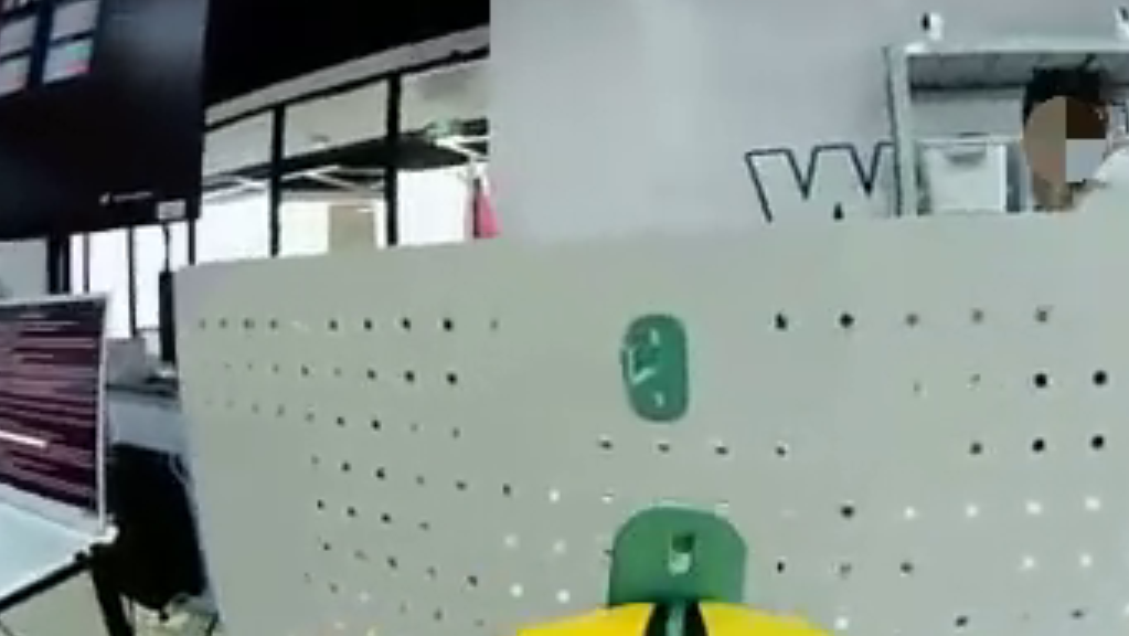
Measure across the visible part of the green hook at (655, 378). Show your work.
Actual size ≈ 4.5 cm
Edge pixels: (655, 313), (655, 422)
Size in the image = 422 - 313 = 109 px
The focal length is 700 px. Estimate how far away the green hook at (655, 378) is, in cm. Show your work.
Distance from the camera = focal length × actual size / size in the image = 700 × 4.5 / 109 = 28.9 cm
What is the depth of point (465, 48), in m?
3.753
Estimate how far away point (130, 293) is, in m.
4.642
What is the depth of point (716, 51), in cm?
283.9
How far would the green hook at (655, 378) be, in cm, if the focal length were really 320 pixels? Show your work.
Distance from the camera = focal length × actual size / size in the image = 320 × 4.5 / 109 = 13.2 cm
